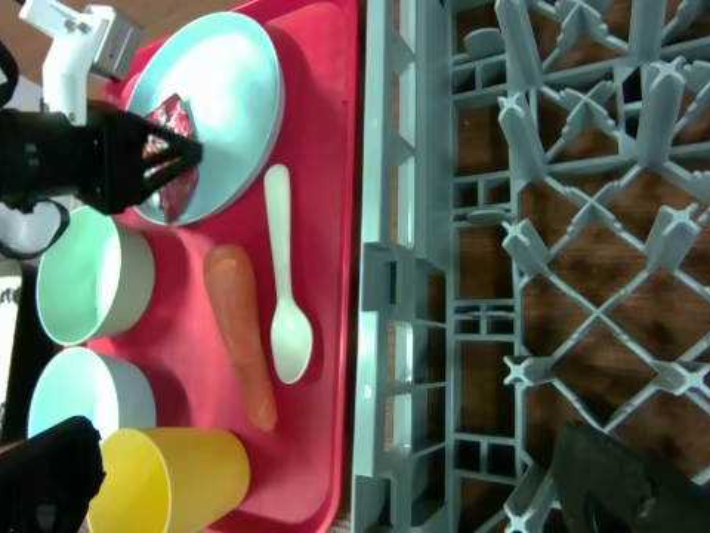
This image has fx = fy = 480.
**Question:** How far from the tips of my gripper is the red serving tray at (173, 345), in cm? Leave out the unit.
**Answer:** 32.1

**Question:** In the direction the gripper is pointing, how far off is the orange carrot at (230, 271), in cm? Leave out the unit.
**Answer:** 22.7

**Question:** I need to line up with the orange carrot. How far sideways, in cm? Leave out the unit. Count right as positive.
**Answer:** -6.7

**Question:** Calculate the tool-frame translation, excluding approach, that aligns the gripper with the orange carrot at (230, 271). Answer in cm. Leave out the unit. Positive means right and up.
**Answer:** (-6.7, -7.0)

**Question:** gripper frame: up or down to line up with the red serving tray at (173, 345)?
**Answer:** down

